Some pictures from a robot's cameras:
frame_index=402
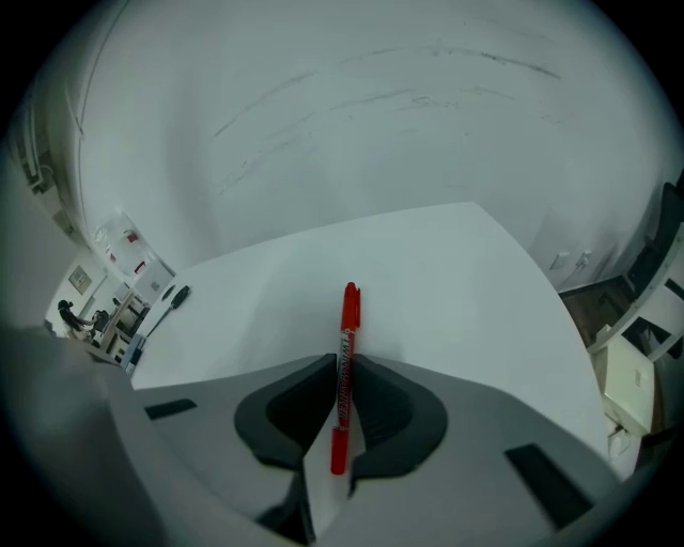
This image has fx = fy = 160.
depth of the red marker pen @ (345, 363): 10.6 cm.
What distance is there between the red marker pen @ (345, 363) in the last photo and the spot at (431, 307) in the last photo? 8.1 cm.
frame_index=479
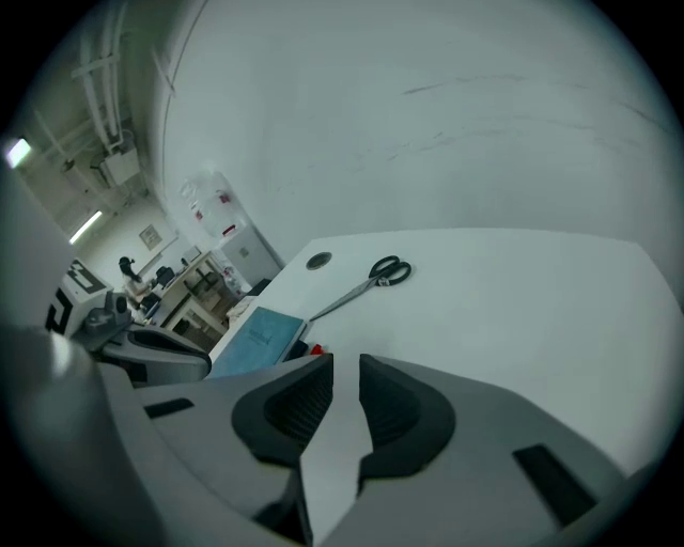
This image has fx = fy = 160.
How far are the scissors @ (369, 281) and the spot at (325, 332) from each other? 10.4 cm.
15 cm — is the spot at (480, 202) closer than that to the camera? Nope.
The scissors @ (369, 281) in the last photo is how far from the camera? 25.7 cm.
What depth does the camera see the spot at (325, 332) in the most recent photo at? 22.0 cm.
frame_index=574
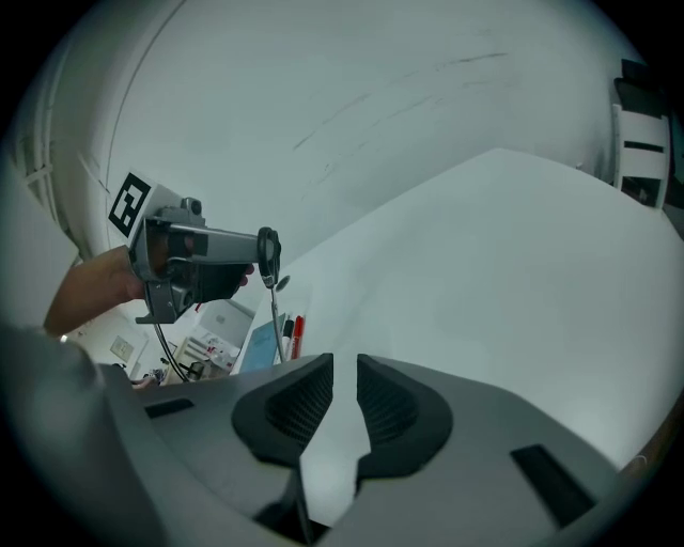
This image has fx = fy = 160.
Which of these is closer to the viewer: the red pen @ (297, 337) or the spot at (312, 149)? The red pen @ (297, 337).
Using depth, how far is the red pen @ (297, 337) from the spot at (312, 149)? 62.3 cm.
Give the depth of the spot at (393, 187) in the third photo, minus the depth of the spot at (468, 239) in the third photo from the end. 42.3 cm.
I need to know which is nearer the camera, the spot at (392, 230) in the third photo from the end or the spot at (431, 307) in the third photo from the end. The spot at (431, 307) in the third photo from the end.
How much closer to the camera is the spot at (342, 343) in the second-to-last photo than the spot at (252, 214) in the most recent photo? 48.1 cm.
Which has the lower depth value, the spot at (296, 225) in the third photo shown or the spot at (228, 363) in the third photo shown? The spot at (296, 225) in the third photo shown.
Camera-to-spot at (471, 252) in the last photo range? 18.8 cm.
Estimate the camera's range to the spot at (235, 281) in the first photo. 24.6 cm.
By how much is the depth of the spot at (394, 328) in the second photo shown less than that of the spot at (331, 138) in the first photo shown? 13.5 cm.
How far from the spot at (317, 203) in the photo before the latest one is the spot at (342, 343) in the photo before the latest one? 62.5 cm.
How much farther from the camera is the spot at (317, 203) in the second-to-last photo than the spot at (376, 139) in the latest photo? 19.3 cm.
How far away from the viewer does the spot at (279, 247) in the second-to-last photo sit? 107.9 cm.
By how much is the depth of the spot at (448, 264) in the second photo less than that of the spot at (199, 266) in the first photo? 16.2 cm.
